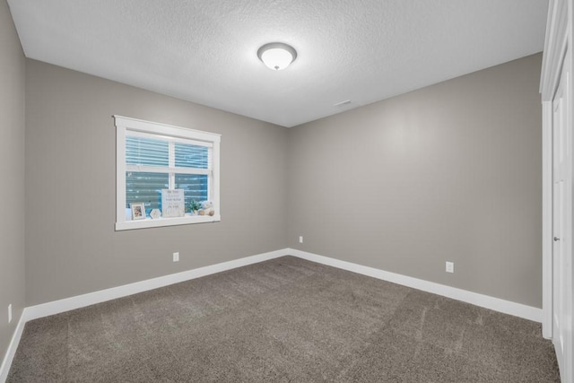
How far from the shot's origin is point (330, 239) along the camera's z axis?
4.21 m

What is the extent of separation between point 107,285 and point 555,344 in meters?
4.13

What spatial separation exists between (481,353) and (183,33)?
11.2ft

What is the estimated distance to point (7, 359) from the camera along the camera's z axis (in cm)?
173

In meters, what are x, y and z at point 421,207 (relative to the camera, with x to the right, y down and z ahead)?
(1.67, 0.20, 3.16)

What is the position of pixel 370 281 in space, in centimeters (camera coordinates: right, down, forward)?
(113, 121, 345)

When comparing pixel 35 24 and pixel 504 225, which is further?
pixel 504 225

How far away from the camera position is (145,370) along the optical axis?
175 centimetres

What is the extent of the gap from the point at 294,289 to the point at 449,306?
1691 mm

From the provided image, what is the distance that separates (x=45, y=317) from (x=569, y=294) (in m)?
3.89

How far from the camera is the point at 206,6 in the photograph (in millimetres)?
1796

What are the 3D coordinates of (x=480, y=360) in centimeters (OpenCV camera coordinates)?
(139, 122, 184)

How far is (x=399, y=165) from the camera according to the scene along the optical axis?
3.36 m

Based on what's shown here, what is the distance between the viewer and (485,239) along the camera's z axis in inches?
105

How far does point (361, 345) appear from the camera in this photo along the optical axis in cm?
202

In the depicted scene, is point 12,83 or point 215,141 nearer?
point 12,83

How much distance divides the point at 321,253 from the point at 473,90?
119 inches

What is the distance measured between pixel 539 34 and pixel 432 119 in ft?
3.64

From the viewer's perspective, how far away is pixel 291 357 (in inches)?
74.4

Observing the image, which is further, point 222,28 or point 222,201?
point 222,201

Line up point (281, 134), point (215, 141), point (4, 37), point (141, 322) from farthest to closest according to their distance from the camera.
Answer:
point (281, 134)
point (215, 141)
point (141, 322)
point (4, 37)

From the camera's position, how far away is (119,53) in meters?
2.38

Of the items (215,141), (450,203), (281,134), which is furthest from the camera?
(281,134)
